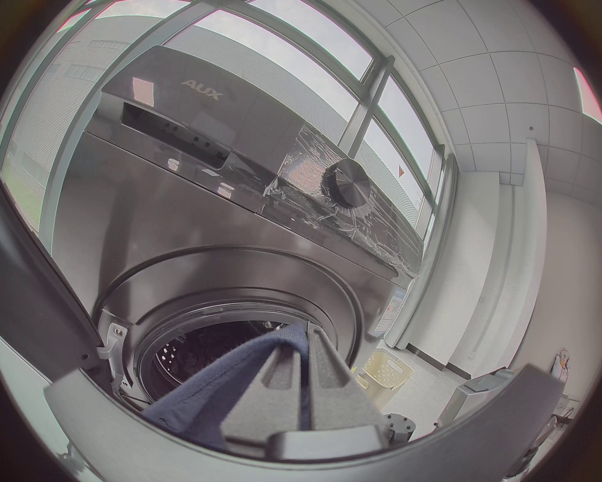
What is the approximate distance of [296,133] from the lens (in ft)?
0.490

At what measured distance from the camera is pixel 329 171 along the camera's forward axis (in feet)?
0.562

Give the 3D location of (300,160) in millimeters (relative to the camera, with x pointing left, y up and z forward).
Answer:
(0, 80, 154)

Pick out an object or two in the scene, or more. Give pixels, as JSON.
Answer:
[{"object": "navy cloth", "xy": [219, 382]}]

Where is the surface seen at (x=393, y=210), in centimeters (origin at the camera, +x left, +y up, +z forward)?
(-15.4, 4.9, 24.6)

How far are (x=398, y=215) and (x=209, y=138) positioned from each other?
28.8 cm

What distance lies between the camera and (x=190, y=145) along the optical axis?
112 mm

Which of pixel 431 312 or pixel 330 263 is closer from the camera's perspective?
pixel 330 263

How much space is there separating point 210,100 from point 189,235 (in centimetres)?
12.3

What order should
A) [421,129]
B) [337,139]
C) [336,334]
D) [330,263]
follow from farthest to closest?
[421,129]
[337,139]
[336,334]
[330,263]

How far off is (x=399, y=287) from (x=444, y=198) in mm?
2368

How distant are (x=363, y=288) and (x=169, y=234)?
0.262 m

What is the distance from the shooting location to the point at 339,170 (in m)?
0.170

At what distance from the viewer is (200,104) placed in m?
0.101

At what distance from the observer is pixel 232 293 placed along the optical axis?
16.4cm

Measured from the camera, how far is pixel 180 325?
0.137 meters

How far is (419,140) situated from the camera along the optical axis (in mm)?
1526

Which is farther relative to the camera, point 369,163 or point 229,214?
point 369,163
